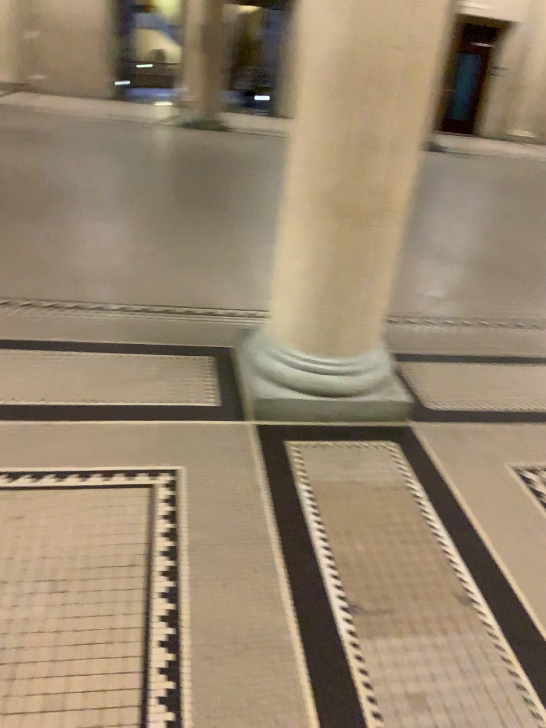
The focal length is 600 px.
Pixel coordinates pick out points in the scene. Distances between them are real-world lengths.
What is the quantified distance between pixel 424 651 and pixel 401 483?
2.44 ft

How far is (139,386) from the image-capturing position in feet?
8.95

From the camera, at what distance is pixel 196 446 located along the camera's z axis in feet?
7.79

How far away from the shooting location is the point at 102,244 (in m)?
4.54

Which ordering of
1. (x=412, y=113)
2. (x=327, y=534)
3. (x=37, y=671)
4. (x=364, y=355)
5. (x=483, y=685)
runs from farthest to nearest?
1. (x=364, y=355)
2. (x=412, y=113)
3. (x=327, y=534)
4. (x=483, y=685)
5. (x=37, y=671)

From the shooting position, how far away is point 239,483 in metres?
2.22

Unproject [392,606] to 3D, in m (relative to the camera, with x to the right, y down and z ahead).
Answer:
(0.36, 0.74, 1.78)

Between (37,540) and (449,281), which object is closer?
(37,540)

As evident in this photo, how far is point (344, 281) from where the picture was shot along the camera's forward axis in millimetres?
2457

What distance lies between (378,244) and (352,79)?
61cm

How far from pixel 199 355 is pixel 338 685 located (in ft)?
6.05

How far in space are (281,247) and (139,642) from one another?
5.18ft

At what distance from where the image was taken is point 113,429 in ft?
7.92

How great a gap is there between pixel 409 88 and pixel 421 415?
55.1 inches

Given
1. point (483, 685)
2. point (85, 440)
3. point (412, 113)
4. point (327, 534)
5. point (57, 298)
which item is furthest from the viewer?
point (57, 298)

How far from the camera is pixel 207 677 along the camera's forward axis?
152cm

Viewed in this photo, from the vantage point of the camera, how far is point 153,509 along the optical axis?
203 centimetres

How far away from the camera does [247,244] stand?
4773 mm

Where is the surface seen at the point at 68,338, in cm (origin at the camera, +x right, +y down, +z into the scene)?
(-104, -9, 309)

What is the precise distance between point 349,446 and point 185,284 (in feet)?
6.16

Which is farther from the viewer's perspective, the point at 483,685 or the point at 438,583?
the point at 438,583

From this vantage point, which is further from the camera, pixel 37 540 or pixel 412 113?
pixel 412 113

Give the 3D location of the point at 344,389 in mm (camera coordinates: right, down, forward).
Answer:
(312, 145, 2619)
